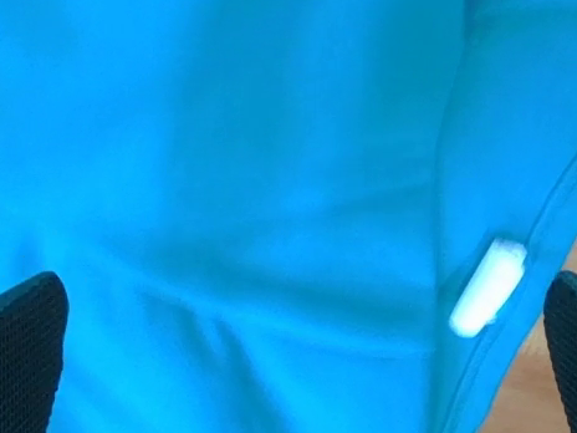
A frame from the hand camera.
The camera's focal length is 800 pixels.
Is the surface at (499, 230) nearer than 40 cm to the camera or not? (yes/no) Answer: Yes.
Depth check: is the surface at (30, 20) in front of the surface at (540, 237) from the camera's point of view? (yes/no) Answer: Yes.
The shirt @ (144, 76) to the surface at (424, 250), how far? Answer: 9.1 cm.
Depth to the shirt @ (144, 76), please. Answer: 20.3 cm.
